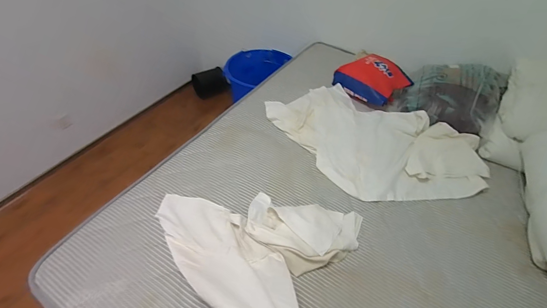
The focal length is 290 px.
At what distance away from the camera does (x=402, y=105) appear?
1.388m

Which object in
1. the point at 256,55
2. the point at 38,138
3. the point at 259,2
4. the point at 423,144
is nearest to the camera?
the point at 423,144

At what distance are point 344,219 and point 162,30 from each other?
1.905 metres

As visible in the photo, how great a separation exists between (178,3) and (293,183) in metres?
1.725

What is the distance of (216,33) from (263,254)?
79.38 inches

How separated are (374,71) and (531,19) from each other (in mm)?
951

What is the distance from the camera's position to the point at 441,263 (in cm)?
95.7

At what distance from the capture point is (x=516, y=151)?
44.86 inches

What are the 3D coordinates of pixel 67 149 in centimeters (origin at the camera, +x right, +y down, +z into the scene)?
(-128.5, -2.9, 181.0)

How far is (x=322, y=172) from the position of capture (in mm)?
1170

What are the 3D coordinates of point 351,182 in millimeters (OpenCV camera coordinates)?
(310, 115, 1155)

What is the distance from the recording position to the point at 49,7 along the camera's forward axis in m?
1.503

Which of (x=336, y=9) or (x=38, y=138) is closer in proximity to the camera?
(x=38, y=138)

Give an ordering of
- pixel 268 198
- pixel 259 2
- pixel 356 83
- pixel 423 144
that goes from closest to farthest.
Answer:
pixel 268 198 < pixel 423 144 < pixel 356 83 < pixel 259 2

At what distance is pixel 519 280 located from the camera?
2.982 feet

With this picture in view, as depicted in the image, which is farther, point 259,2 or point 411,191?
point 259,2

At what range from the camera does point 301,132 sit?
4.244 feet

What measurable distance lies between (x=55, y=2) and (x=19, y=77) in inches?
17.95

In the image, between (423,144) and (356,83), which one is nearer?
(423,144)

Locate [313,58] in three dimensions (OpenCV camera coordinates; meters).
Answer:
(0.238, -0.577, 1.747)

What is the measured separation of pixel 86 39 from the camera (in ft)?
5.650

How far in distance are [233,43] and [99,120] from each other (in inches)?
47.33

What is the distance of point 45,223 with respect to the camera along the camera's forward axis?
1.519m
